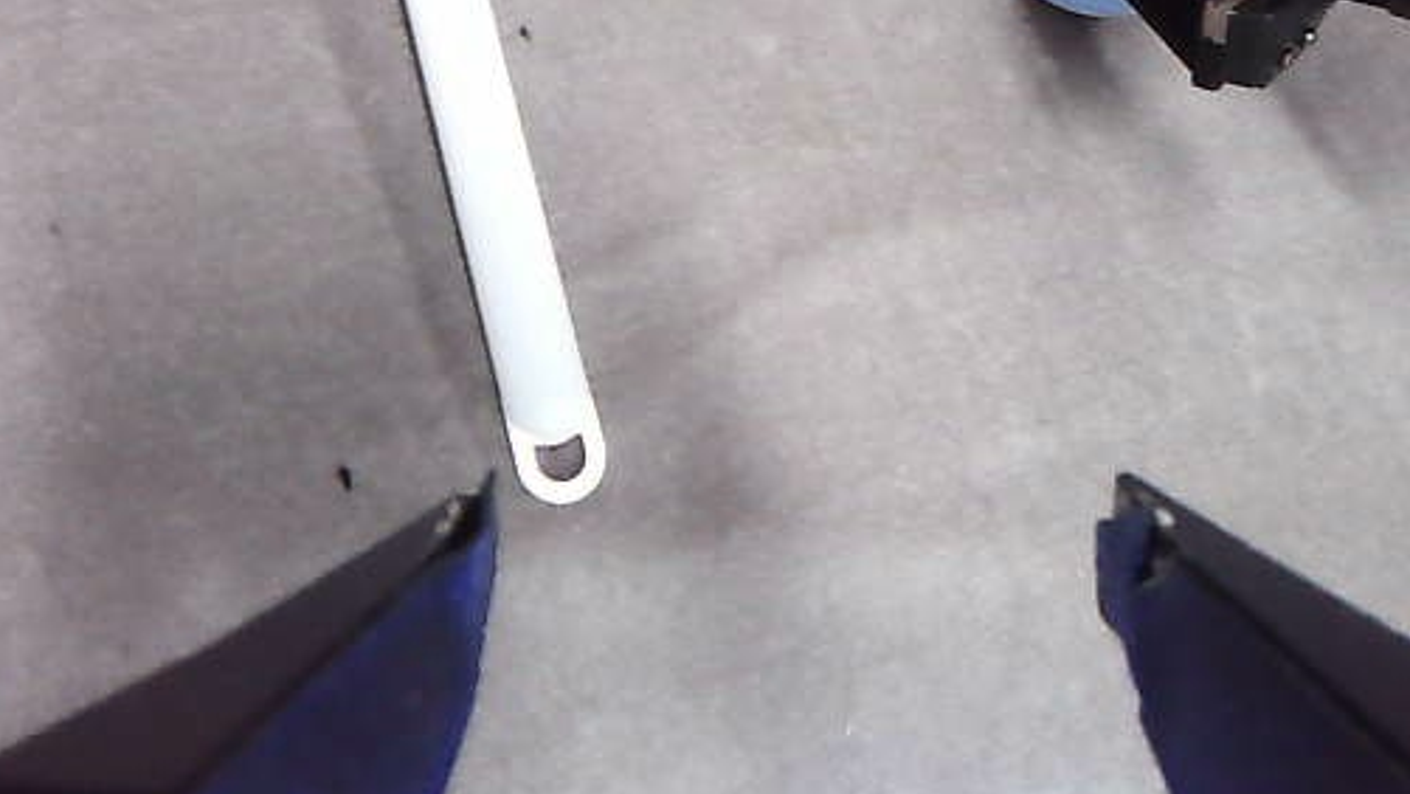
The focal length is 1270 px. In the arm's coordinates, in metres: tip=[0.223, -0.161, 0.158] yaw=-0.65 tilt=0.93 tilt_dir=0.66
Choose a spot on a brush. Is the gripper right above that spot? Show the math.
Brush: pixel (474, 147)
Spot straight below the gripper: (564, 758)
Error right in the image ≈ -0.036 m
Error up in the image ≈ 0.122 m
Image right, in the arm's axes = (cos(yaw), sin(yaw)) = (cos(-0.65), sin(-0.65)) = (0.796, -0.605)
Image up, in the arm's axes = (-sin(yaw), cos(yaw)) = (0.605, 0.796)
Move = error right × image right + error up × image up = -0.036 × (0.796, -0.605) + 0.122 × (0.605, 0.796) = (0.045, 0.119) m
Target = tip + move = (0.223, -0.161) + (0.045, 0.119) = (0.268, -0.042) m
Distance to move = √(0.045² + 0.119²) = 0.127 m
Lined up (within 0.02 m)? 0.127 ≥ 0.02, so no
